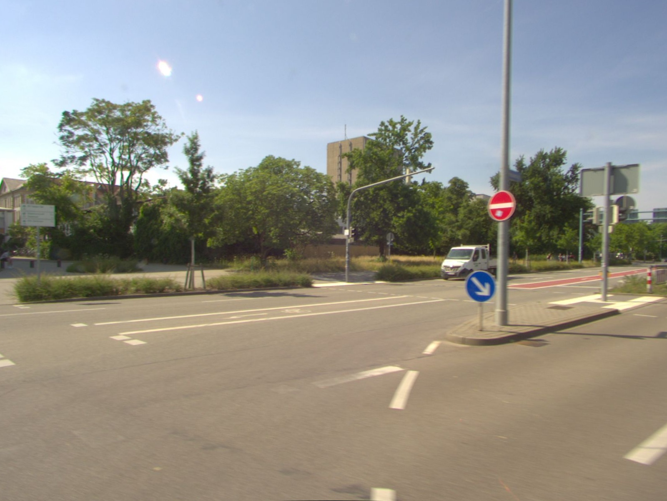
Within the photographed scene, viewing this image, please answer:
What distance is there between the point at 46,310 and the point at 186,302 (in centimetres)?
401

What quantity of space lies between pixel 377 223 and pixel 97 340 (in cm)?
3872

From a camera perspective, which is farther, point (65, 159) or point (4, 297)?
point (65, 159)

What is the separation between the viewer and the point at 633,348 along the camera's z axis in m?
7.01

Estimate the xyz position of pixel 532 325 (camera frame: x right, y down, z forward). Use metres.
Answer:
(4.14, 1.51, 8.57)

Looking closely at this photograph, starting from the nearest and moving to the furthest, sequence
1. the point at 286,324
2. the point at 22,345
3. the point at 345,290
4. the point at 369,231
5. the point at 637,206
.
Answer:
the point at 22,345 < the point at 286,324 < the point at 637,206 < the point at 345,290 < the point at 369,231

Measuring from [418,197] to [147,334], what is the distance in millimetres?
35137

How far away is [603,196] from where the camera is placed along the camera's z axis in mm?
14322

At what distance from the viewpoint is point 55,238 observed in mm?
44843

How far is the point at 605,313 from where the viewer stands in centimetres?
1059

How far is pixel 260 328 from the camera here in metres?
8.98

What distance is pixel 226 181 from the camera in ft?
89.3

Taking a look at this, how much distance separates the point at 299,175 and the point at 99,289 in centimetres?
1524

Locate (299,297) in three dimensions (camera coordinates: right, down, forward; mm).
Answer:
(-1349, 1805, 16266)

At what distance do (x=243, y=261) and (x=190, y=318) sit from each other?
911 inches

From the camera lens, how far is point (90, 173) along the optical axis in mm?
44809

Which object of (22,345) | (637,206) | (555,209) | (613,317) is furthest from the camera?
(555,209)

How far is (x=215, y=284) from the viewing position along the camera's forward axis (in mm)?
18722

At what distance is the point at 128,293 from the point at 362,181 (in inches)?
1079

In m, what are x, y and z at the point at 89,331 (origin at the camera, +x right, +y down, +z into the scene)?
(-5.13, 1.63, 8.50)

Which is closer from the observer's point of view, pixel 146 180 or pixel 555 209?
pixel 146 180

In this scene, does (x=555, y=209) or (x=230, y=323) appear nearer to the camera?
(x=230, y=323)

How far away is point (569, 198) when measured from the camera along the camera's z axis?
67.3 metres
